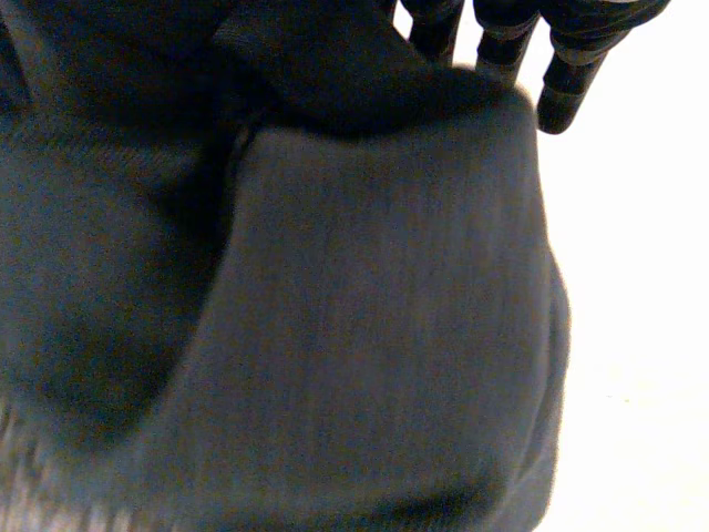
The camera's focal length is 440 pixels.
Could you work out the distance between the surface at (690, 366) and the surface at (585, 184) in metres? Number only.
0.254
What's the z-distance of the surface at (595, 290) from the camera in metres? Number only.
0.527
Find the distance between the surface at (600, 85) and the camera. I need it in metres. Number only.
0.518
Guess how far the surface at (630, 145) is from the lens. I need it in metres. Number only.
0.519
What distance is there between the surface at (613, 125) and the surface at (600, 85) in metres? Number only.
0.050
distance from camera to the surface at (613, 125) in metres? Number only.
0.520
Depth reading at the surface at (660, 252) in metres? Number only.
0.520
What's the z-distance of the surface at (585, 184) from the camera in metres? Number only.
0.524
